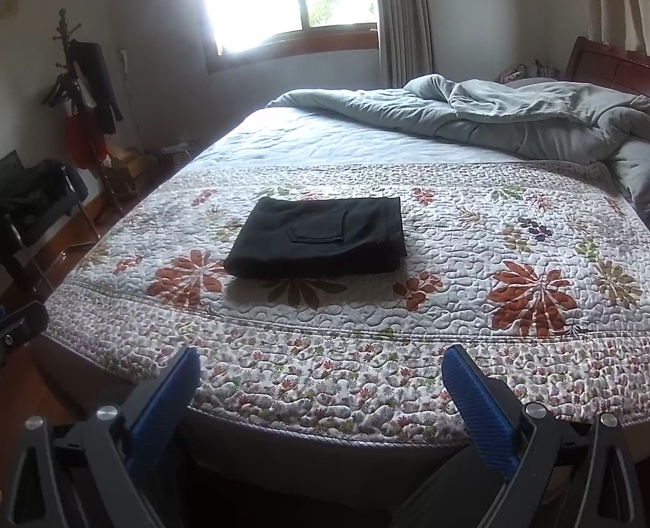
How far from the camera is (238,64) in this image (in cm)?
195.1

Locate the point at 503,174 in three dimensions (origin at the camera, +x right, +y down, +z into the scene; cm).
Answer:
(52.4, -26.1, 74.8)

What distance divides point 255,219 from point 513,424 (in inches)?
22.96

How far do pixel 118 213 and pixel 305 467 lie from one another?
233.8 centimetres

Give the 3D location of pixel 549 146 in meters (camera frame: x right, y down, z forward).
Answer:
(0.741, -0.383, 0.736)

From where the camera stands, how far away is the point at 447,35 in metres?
1.504

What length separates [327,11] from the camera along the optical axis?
1.698 metres

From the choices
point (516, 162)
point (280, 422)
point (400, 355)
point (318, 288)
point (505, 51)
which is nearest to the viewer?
point (280, 422)

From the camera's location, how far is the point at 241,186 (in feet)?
2.822

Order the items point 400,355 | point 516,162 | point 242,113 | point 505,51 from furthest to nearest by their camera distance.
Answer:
point 242,113
point 505,51
point 516,162
point 400,355

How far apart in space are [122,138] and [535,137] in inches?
120.03

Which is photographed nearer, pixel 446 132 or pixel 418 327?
pixel 418 327

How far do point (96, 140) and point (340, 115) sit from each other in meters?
1.801

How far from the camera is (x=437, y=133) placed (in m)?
1.056

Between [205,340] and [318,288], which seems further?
[318,288]

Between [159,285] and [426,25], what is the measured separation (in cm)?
212.6

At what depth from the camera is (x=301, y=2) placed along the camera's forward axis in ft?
5.422

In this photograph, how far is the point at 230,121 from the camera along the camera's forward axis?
225.4 cm

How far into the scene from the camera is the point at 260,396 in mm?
353

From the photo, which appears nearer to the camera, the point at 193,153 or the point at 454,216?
the point at 454,216

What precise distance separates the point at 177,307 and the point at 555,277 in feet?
2.219

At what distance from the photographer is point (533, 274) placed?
17.24 inches

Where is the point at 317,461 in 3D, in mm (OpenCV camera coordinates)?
(-9, 252, 327)
